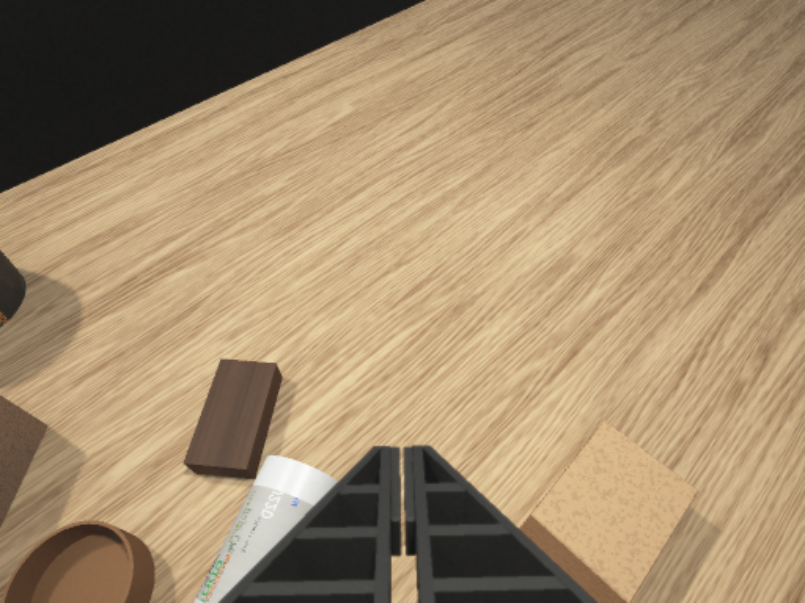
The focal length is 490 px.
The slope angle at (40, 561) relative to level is 89°.
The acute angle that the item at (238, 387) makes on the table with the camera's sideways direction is 85°.
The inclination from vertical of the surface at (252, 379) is 90°.
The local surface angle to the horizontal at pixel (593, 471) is 0°.
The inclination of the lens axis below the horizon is 54°.
